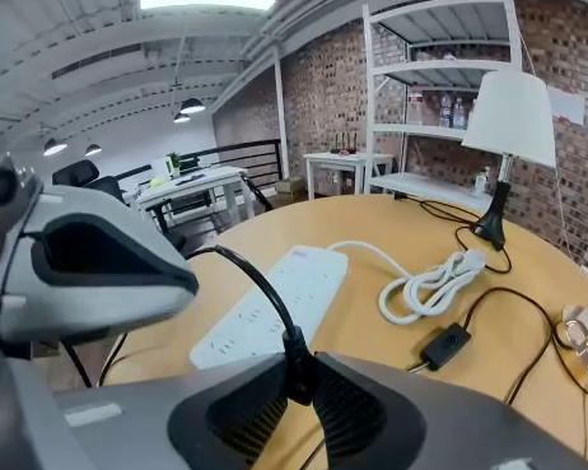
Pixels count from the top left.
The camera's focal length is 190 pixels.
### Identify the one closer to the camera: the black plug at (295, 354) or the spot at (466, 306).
the black plug at (295, 354)

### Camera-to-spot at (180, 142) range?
4.36 m

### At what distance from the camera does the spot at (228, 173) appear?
1.34 m

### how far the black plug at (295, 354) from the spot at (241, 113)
5.31 m

